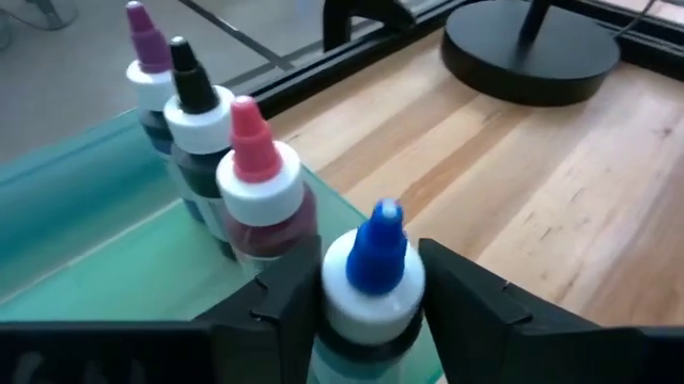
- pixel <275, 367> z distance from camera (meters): 0.06
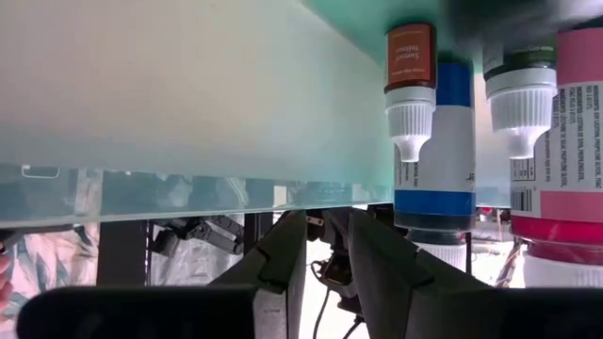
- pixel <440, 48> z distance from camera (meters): 0.13
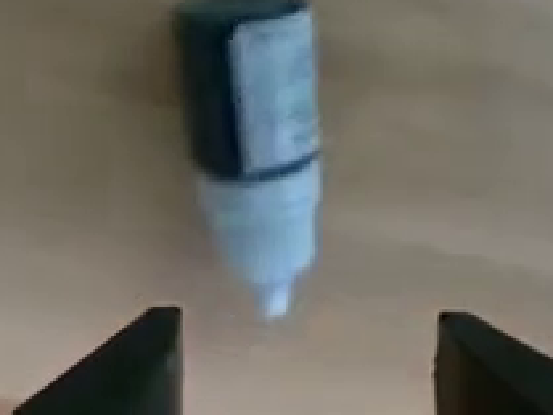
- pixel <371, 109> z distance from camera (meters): 0.13
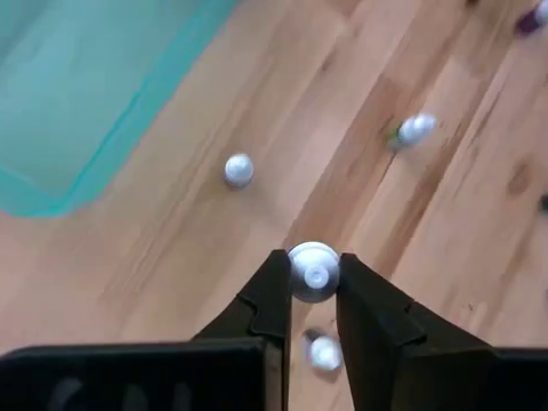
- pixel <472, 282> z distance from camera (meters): 0.29
